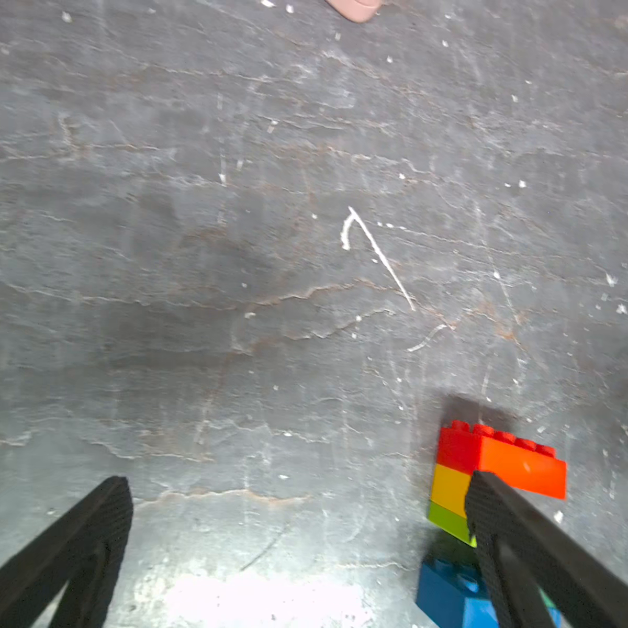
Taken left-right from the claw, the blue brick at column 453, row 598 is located 7.4cm right.
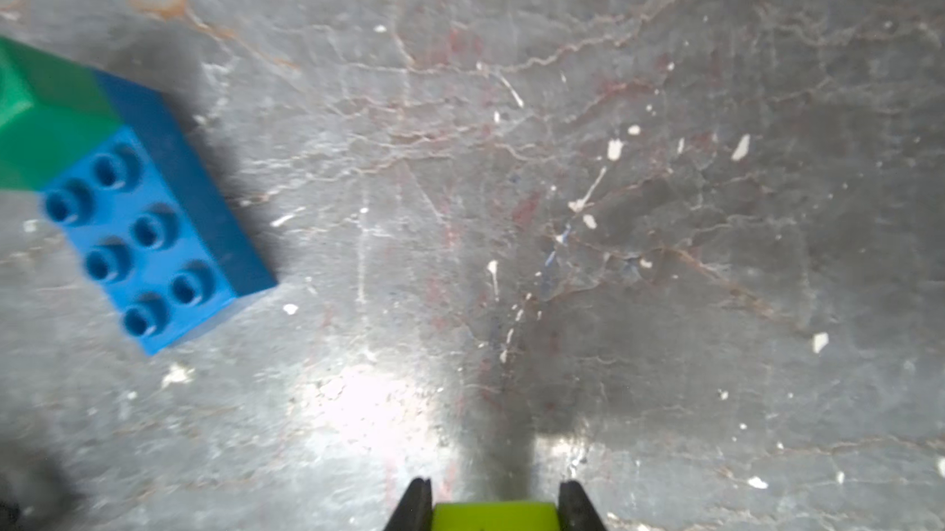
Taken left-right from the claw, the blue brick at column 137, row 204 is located 9.5cm left.
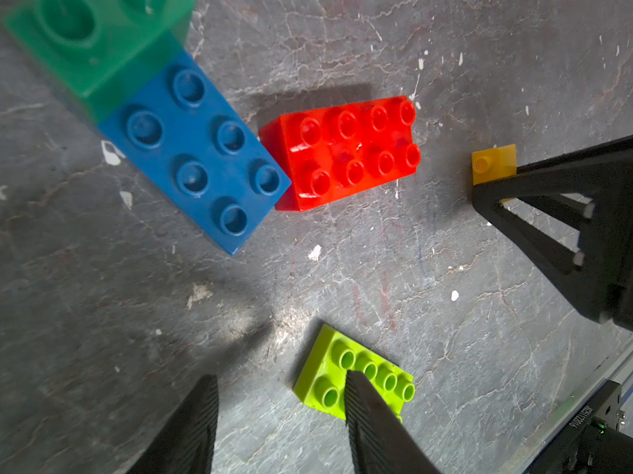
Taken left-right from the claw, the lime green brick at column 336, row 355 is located 2.4cm right.
